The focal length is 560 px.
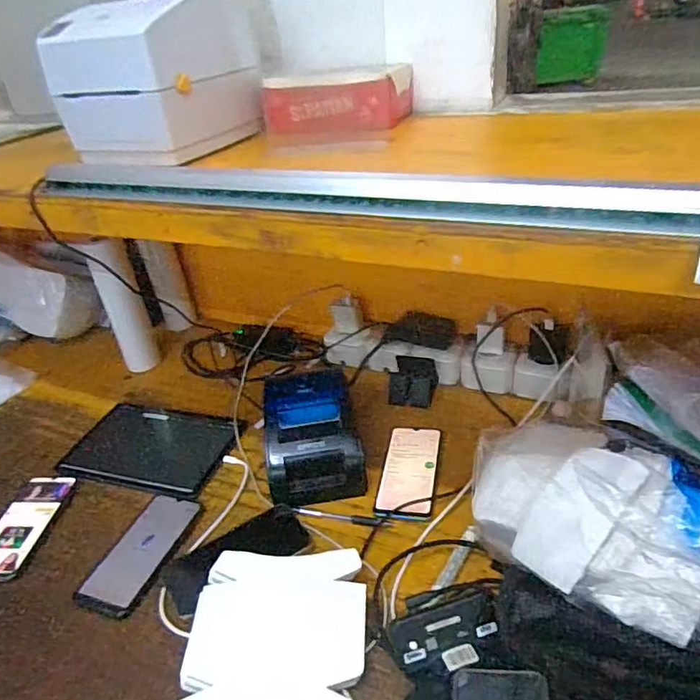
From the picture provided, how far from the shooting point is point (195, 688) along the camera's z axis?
525 mm

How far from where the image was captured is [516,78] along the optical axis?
2.46 m

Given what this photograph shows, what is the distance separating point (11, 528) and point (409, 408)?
0.57 metres

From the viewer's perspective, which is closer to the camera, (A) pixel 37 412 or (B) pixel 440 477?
(B) pixel 440 477

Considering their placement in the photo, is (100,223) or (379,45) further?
(379,45)

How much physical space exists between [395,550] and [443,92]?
24.22 inches

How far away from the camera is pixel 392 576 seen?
24.57 inches

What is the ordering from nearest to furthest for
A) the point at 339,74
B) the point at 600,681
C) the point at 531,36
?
the point at 600,681
the point at 339,74
the point at 531,36

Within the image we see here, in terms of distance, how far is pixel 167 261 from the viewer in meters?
1.10

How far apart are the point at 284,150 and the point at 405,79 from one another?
217mm

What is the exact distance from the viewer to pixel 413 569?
62.8 centimetres

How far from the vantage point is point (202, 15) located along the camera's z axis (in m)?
0.64

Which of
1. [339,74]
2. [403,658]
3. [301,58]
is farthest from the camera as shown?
[301,58]

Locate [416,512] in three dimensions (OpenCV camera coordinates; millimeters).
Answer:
(83, 203, 693)

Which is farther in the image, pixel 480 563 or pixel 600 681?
pixel 480 563

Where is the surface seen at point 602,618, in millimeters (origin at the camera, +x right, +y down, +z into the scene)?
(218, 232, 479)

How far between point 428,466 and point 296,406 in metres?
0.19

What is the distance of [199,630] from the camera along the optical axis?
57.1 centimetres

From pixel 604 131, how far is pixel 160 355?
0.82m

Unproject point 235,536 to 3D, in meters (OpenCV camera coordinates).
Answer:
(-0.142, 0.231, 0.685)

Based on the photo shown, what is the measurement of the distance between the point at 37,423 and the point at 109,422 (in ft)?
0.38

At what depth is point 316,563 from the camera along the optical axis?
622 millimetres

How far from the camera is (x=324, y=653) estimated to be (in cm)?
54.0
